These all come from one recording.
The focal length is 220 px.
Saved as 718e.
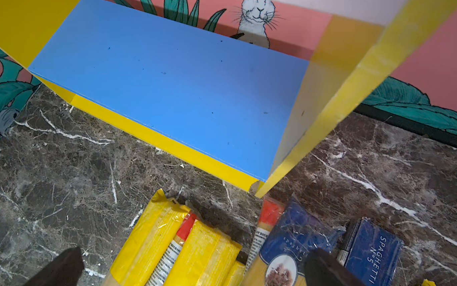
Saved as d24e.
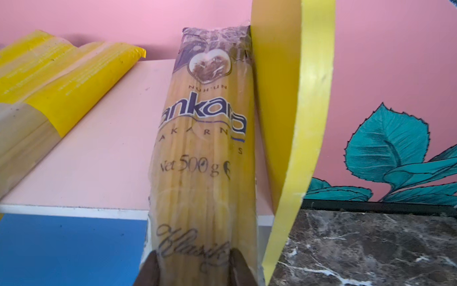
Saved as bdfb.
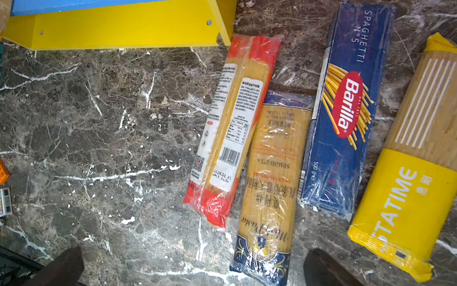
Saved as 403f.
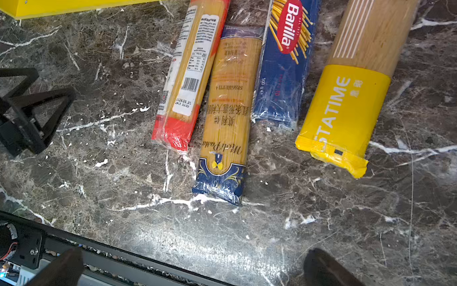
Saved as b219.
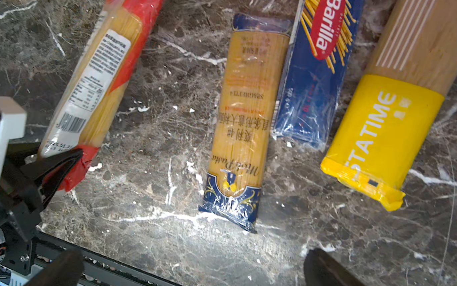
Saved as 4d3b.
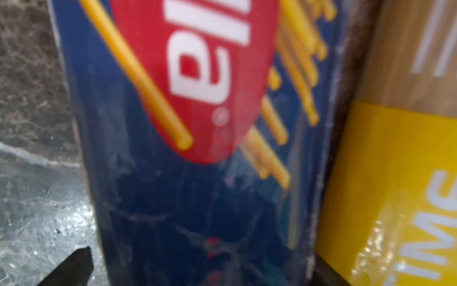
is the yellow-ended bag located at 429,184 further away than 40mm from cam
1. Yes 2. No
1

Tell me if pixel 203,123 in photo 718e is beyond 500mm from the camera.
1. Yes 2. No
2

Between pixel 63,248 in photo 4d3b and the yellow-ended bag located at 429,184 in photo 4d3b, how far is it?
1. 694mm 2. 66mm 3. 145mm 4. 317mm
3

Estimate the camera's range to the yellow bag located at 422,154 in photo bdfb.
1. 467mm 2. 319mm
2

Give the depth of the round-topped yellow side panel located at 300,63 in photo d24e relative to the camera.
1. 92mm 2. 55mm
1

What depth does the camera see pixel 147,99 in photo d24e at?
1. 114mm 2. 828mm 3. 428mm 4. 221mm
4

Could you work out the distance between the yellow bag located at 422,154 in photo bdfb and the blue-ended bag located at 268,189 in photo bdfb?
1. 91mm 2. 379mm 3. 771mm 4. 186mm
4

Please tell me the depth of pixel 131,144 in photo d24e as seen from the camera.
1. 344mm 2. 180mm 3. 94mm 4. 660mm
2

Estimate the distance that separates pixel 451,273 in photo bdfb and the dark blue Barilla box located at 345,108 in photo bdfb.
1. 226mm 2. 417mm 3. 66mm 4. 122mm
1

